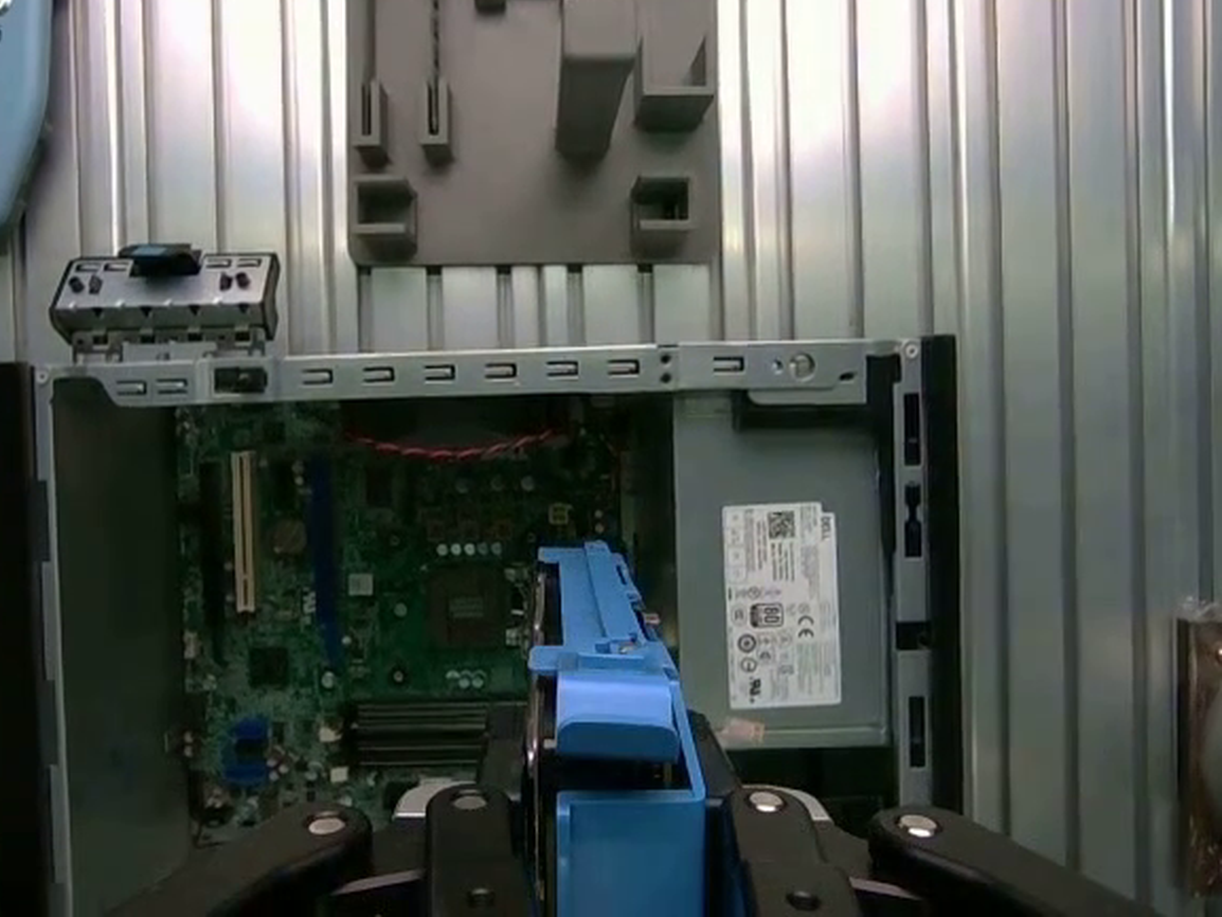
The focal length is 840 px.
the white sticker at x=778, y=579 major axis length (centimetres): 7.8
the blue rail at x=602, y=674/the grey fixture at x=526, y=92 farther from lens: grey fixture
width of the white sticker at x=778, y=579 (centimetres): 4.3
